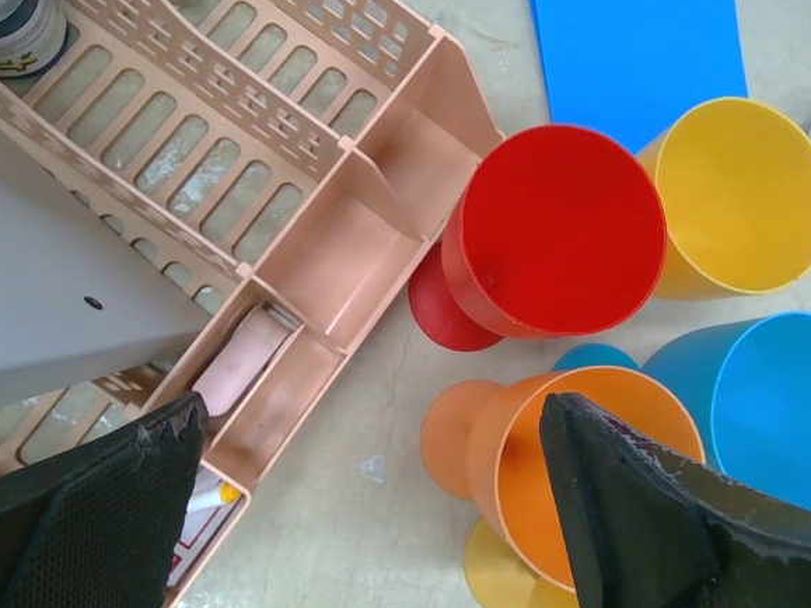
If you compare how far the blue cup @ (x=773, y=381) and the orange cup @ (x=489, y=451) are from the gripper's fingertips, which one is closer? The orange cup
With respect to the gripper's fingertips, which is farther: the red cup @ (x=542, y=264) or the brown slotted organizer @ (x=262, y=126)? The brown slotted organizer
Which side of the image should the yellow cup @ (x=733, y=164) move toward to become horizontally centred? Left
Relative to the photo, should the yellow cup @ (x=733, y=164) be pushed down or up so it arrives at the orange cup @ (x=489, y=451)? Down
